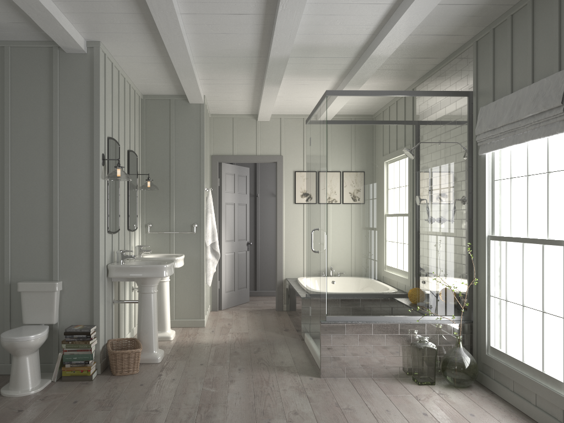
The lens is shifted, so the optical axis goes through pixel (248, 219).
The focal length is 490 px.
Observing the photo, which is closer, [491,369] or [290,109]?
[491,369]

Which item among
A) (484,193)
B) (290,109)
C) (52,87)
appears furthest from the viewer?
(290,109)

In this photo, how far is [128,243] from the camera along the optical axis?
5.15 meters

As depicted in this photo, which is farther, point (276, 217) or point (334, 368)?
point (276, 217)

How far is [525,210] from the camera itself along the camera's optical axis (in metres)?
3.34

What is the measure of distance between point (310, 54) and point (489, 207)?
201cm

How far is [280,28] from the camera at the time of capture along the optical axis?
3545mm

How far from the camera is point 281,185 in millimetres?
6869

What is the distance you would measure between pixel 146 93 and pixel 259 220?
3.19m

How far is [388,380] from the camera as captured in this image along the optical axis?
12.8ft

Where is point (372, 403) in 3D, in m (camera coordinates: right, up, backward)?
(0.88, -1.30, -3.43)

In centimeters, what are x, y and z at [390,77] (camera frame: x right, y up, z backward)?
(150, 148, -509)

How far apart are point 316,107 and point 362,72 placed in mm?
578

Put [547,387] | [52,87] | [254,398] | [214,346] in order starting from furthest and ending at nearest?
[214,346]
[52,87]
[254,398]
[547,387]

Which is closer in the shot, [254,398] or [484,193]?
[254,398]

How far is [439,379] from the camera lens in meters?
3.94

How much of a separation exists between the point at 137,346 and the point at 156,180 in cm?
221

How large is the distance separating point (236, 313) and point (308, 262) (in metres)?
1.98

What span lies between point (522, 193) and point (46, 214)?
3.65 m

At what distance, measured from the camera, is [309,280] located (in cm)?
496

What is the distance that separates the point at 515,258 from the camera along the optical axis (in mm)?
3408

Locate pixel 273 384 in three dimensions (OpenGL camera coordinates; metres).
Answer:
(0.20, -1.30, -3.83)

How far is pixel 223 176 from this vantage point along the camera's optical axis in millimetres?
6961
